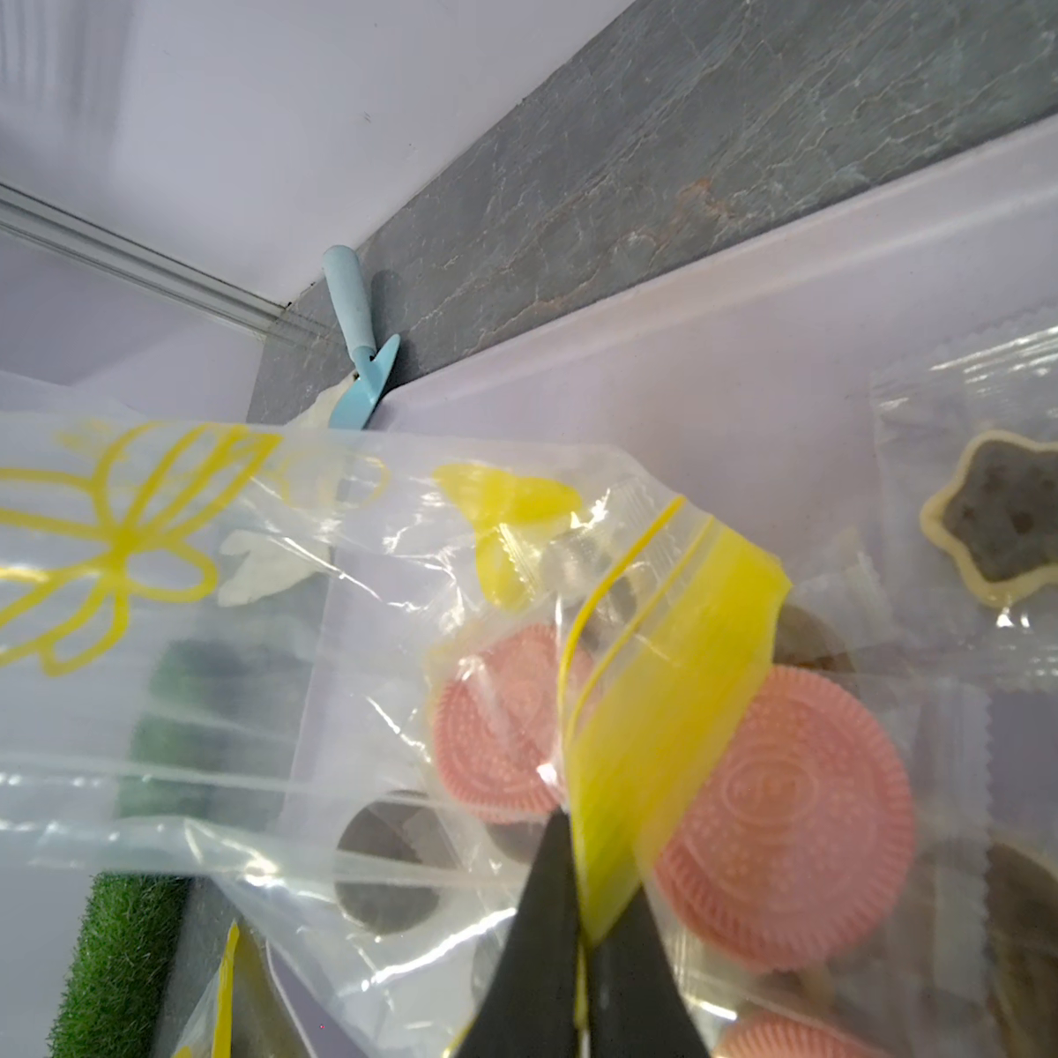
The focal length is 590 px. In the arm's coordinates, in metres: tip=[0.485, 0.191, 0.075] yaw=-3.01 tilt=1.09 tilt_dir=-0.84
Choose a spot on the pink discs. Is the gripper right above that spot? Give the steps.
Pink discs: pixel (788, 814)
Going straight down, the gripper lands at: (766, 827)
Gap right in the picture ≈ 0.024 m
Gap up in the picture ≈ 0.006 m
Picture right, in the arm's axes = (cos(yaw), sin(yaw)) = (cos(-3.01), sin(-3.01)) = (-0.991, -0.131)
Picture up, in the arm's axes = (-sin(yaw), cos(yaw)) = (0.131, -0.991)
Move = gap right × picture right + gap up × picture up = 0.024 × (-0.991, -0.131) + 0.006 × (0.131, -0.991) = (-0.023, -0.009) m
Target = tip + move = (0.485, 0.191) + (-0.023, -0.009) = (0.462, 0.182) m
Length of the move = √((-0.023)² + (-0.009)²) = 0.025 m
Lined up (within 0.02 m)? 0.025 ≥ 0.02, so no
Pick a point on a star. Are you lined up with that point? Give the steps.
Star: pixel (1021, 523)
Going straight down, the gripper lands at: (766, 827)
Gap right in the picture ≈ 0.059 m
Gap up in the picture ≈ 0.051 m
Picture right, in the arm's axes = (cos(yaw), sin(yaw)) = (cos(-3.01), sin(-3.01)) = (-0.991, -0.131)
Picture up, in the arm's axes = (-sin(yaw), cos(yaw)) = (0.131, -0.991)
Move = gap right × picture right + gap up × picture up = 0.059 × (-0.991, -0.131) + 0.051 × (0.131, -0.991) = (-0.052, -0.058) m
Target = tip + move = (0.485, 0.191) + (-0.052, -0.058) = (0.433, 0.133) m
Length of the move = √((-0.052)² + (-0.058)²) = 0.078 m
Lined up (within 0.02 m)? 0.078 ≥ 0.02, so no
